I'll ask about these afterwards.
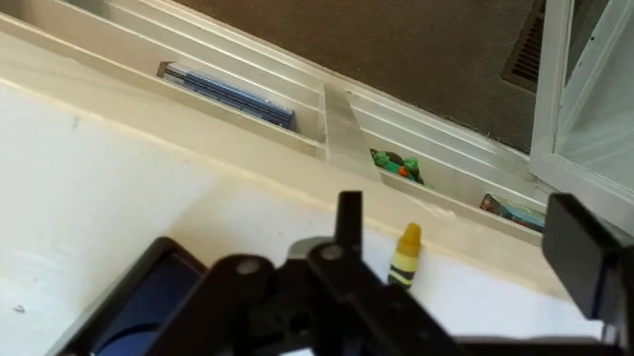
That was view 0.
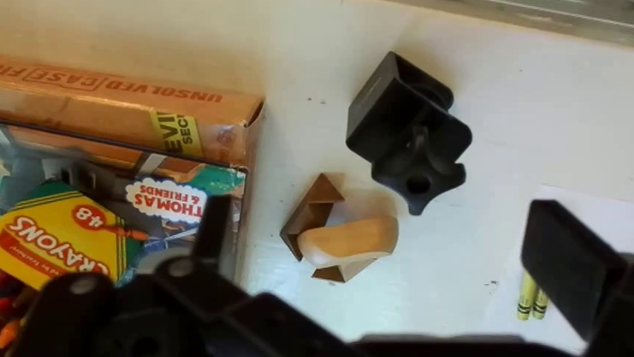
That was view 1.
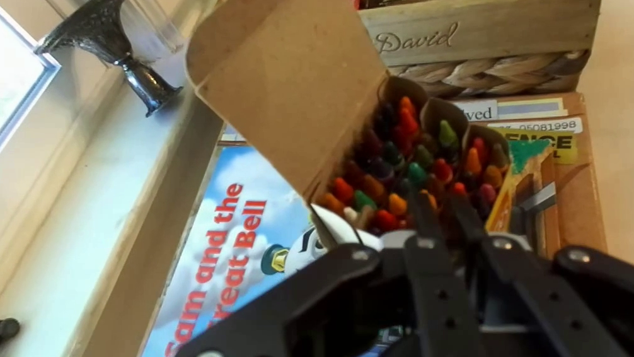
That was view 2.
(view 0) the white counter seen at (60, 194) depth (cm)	17.2
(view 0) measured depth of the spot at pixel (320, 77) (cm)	115.5
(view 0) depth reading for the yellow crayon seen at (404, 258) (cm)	17.2
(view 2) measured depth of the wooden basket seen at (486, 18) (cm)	29.9
